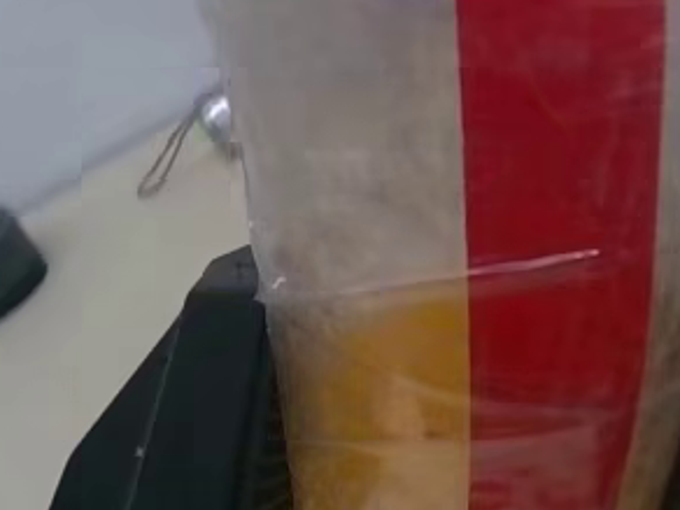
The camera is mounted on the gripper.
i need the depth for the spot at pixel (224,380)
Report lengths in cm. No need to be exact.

Roughly 7 centimeters.

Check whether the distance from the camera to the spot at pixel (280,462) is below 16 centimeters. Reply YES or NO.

YES.

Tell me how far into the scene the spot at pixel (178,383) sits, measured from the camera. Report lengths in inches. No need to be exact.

Roughly 3 inches.

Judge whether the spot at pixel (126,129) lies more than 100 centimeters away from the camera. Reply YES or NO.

NO.

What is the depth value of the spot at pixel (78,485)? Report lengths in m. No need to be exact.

Roughly 0.06 meters.

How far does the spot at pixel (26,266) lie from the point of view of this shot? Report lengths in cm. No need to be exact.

Roughly 47 centimeters.

